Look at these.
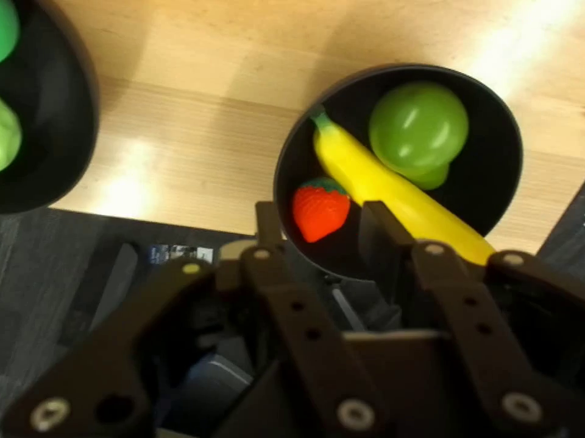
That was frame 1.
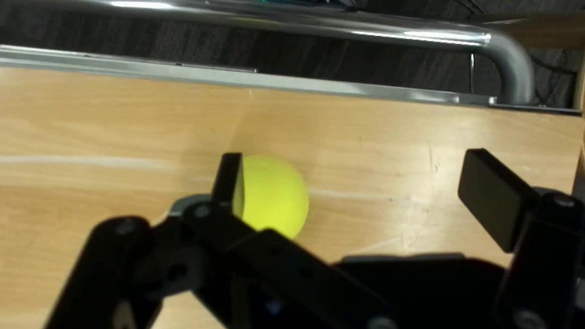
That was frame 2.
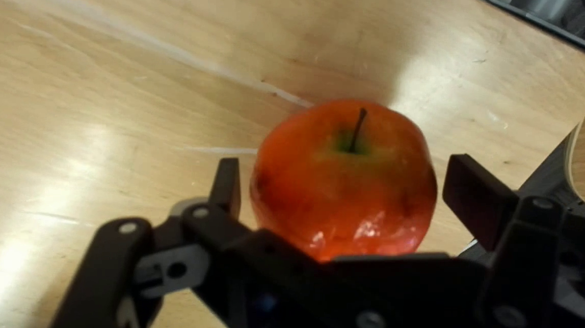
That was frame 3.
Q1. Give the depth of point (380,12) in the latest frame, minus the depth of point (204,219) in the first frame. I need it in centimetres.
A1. -23.1 cm

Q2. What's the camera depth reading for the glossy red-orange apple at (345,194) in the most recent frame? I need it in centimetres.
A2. 12.5 cm

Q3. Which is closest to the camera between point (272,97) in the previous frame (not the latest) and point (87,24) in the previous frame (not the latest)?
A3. point (272,97) in the previous frame (not the latest)

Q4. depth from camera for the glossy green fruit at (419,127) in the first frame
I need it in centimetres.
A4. 30.8 cm

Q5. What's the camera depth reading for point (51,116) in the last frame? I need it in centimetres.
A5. 18.1 cm

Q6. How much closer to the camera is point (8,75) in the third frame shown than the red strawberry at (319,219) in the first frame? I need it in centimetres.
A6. 16.9 cm

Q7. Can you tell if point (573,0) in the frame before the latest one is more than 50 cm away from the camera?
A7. yes

